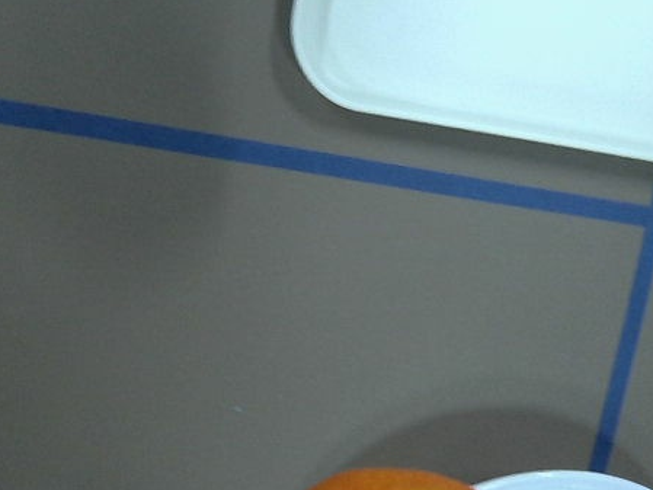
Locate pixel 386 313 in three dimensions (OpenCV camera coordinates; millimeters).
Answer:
(27, 31, 306)

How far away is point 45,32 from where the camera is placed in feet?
0.906

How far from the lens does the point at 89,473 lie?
295 mm

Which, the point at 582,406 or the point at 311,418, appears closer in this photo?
the point at 311,418

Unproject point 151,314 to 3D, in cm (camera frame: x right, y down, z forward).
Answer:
(-7.5, 3.0, 29.2)

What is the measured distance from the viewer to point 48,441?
0.292 meters

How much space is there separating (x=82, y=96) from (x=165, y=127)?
0.114ft

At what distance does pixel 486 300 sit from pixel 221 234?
124mm

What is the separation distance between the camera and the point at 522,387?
0.318 metres

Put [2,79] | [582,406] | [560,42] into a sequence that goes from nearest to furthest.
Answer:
[2,79] → [560,42] → [582,406]

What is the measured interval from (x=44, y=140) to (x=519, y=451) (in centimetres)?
25.6

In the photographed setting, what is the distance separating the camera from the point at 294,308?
300 millimetres

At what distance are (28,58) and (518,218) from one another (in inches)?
8.64

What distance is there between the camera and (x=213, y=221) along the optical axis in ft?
0.957

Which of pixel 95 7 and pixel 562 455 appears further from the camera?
pixel 562 455

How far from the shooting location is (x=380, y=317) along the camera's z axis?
30.5 centimetres

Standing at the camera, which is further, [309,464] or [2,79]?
[309,464]

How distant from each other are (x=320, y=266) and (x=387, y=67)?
3.54 inches

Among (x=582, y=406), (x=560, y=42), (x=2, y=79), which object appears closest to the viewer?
(x=2, y=79)

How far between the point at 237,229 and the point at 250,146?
36mm

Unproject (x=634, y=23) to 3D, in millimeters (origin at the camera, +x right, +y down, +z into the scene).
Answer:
(137, -98, 301)

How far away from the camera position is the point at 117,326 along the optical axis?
29.1 centimetres

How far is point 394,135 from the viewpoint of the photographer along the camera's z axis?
295mm
